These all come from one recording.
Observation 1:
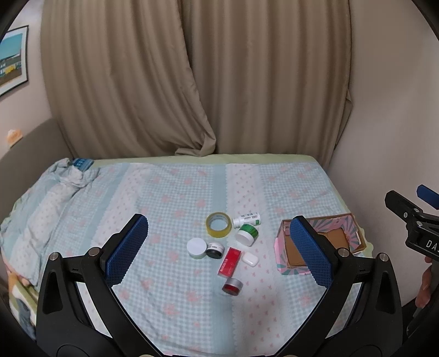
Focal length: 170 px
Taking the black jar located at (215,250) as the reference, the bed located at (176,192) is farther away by 25.8 cm.
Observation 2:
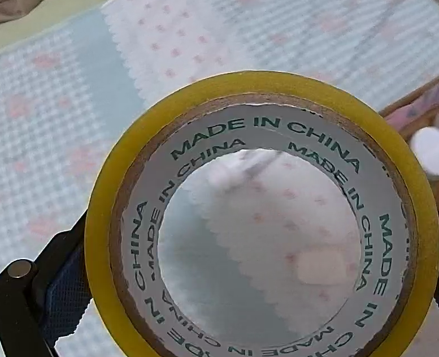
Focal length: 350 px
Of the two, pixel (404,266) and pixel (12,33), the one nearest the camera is pixel (404,266).
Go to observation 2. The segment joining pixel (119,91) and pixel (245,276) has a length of 29.5 cm.
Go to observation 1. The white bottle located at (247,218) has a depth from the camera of 61.0 cm.
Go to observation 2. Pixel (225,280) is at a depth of 36.6 cm.
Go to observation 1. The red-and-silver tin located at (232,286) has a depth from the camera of 41.3 cm.
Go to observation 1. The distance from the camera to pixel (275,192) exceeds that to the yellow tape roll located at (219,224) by 12.3 cm.
